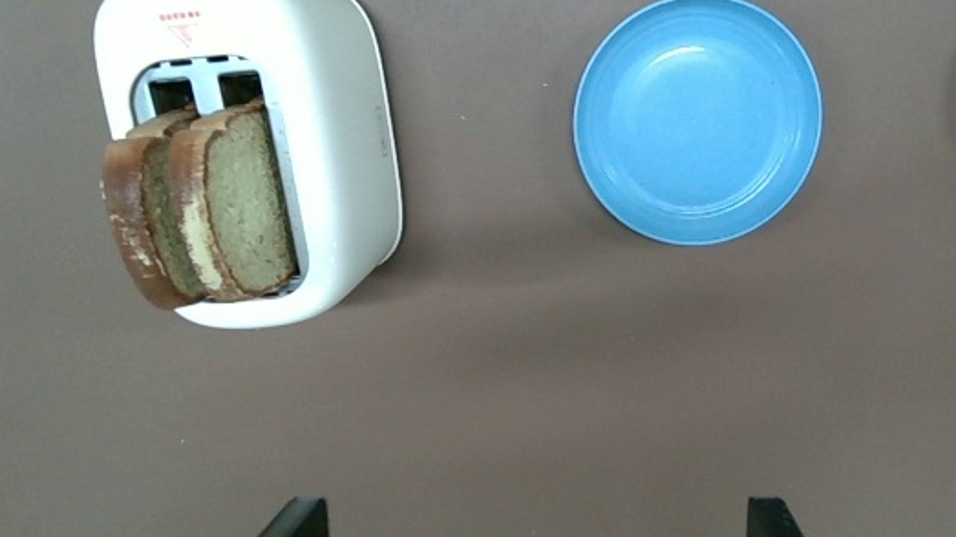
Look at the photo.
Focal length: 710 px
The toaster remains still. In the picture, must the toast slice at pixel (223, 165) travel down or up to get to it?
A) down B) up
B
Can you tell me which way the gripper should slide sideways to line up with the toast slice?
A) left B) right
A
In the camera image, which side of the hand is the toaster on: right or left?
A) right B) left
B
